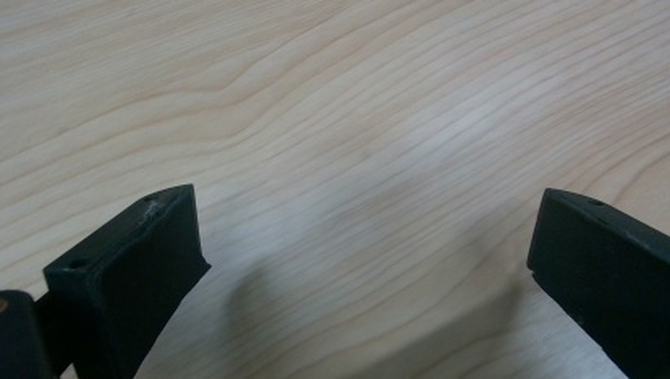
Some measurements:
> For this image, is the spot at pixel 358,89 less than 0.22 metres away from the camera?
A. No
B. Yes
B
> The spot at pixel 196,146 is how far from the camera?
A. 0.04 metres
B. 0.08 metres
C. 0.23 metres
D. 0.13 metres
D
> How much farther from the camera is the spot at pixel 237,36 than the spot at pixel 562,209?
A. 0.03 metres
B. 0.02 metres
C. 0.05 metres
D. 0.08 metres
D
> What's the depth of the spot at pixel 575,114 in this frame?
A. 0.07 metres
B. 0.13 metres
B
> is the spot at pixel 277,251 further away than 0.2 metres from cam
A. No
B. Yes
A
